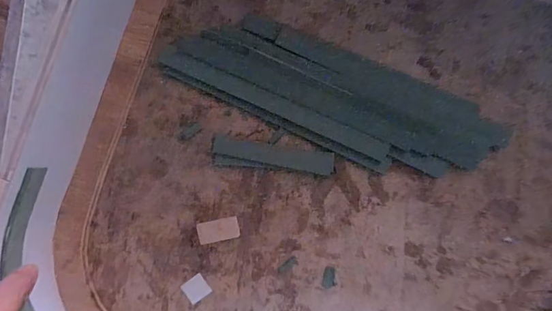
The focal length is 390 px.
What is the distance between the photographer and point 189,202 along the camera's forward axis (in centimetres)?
40.1

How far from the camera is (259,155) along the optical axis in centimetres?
39.7

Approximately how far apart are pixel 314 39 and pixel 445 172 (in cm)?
18.6

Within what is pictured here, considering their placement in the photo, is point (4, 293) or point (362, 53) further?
point (362, 53)

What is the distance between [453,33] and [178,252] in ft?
1.165

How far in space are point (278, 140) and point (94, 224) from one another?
210 mm

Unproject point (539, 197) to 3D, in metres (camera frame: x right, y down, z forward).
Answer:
(0.258, 0.041, 0.379)

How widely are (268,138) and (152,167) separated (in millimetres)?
125

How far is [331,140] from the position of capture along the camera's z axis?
39.2 centimetres

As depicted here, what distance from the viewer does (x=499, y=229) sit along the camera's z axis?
0.386 metres

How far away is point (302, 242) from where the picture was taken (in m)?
0.395

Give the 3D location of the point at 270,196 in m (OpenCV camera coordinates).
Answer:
(-0.006, 0.042, 0.397)

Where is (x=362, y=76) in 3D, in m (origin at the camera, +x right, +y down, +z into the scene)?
(0.088, -0.080, 0.391)

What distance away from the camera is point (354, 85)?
0.393m

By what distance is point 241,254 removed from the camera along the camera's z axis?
0.397m

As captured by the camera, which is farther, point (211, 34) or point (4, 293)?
point (211, 34)

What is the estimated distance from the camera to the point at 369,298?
15.39 inches

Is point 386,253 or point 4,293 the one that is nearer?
point 4,293

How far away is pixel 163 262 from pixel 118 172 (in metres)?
0.105

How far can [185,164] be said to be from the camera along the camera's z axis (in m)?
0.402

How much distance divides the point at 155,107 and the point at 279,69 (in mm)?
134
